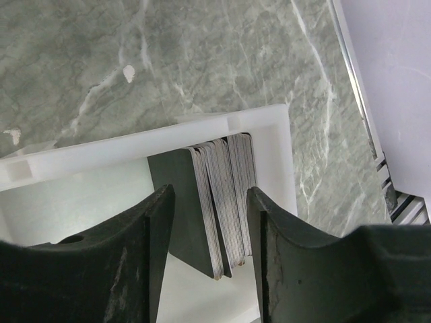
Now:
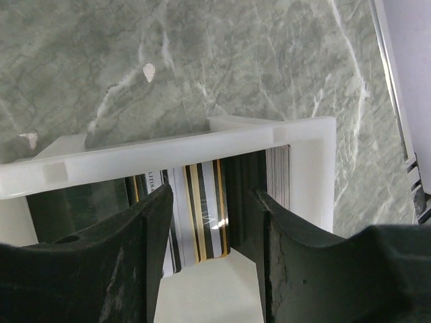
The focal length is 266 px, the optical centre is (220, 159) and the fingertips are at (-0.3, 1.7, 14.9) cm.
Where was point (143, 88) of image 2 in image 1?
[124, 88]
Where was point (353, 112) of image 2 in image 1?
[322, 112]
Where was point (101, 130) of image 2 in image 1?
[83, 128]
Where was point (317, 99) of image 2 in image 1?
[288, 100]
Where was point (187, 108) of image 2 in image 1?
[166, 107]
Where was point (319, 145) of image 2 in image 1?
[274, 132]
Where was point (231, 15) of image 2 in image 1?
[205, 22]
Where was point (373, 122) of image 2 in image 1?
[341, 122]
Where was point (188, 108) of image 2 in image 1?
[167, 107]
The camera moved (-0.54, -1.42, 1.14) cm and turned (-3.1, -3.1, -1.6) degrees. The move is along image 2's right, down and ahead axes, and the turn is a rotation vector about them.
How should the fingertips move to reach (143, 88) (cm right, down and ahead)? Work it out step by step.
In image 1: (124, 88)
Lens distortion: small
Without the rotation = (124, 88) rotated by (3.1, 3.1, 1.6) degrees = (141, 71)
Parallax in y = 71 − 88 = -17 px
Pixels from centre = 71 − 159 = -88 px
Depth = (focal length × move down − pixels from centre × move ahead) / parallax = (266 × (-1.42) − (-88) × 1.14) / (-17) = (-377.72 − (-100.32)) / (-17) = -277.4 / (-17) = 16.3 cm
Right of the camera = (x − centre x) × depth / focal length = (143 − 220) × 16.3 / 266 = -4.7 cm
Down from the camera = (y − centre y) × depth / focal length = (88 − 159) × 16.3 / 266 = -4.4 cm
Offset = (right, down, depth) − fingertips = (-4.7, -4.4, 16.3) − (-0.3, 1.7, 14.9) = (-4.4, -6.1, 1.4) cm
Is that point where the fingertips would close? no
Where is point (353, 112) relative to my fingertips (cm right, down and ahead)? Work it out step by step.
In image 1: (322, 112)
Lens distortion: small
Without the rotation = (322, 112) rotated by (3.1, 3.1, 1.6) degrees = (342, 99)
Parallax in y = 99 − 112 = -13 px
Pixels from centre = 99 − 159 = -60 px
Depth = (focal length × move down − pixels from centre × move ahead) / parallax = (266 × (-1.42) − (-60) × 1.14) / (-13) = (-377.72 − (-68.4)) / (-13) = -309.32 / (-13) = 23.8 cm
Right of the camera ≈ 12.1 cm
Down from the camera ≈ -4.3 cm
Offset = (right, down, depth) − fingertips = (12.1, -4.3, 23.8) − (-0.3, 1.7, 14.9) = (12.4, -6.0, 8.9) cm
Is that point where the fingertips would close? no
